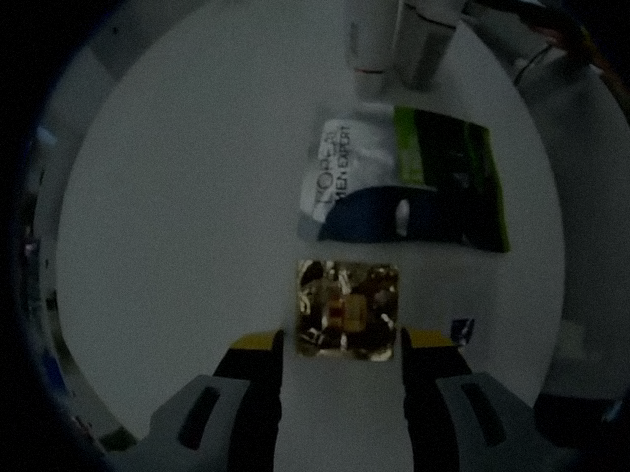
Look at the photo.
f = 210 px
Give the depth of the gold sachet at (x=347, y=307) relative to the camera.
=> 12.3 cm
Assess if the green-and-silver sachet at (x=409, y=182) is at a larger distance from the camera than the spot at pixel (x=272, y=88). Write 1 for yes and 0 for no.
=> 0
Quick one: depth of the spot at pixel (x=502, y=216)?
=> 12.7 cm
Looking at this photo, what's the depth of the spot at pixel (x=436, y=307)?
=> 12.1 cm
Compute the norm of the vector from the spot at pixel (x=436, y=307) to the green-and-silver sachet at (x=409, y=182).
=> 8.5 cm
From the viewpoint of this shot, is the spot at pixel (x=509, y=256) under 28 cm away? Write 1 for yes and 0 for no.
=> 1
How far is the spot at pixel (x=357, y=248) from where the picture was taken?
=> 12.8 cm
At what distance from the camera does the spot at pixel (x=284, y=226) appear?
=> 13.3 cm
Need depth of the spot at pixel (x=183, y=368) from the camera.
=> 12.0 cm
